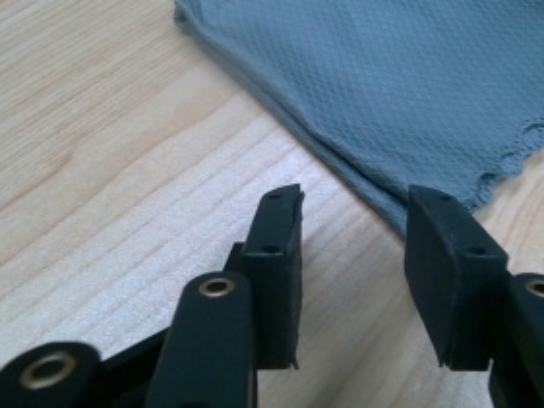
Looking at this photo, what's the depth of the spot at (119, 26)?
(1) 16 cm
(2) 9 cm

(1)

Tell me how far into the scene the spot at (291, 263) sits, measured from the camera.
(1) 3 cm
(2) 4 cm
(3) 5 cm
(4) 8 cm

(4)

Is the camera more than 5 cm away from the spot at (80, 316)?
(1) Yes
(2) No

(1)

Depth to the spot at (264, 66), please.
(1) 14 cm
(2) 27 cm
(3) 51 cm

(1)

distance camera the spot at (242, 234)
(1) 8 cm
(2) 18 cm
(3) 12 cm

(3)

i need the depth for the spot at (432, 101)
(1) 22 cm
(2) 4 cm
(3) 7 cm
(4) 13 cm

(4)

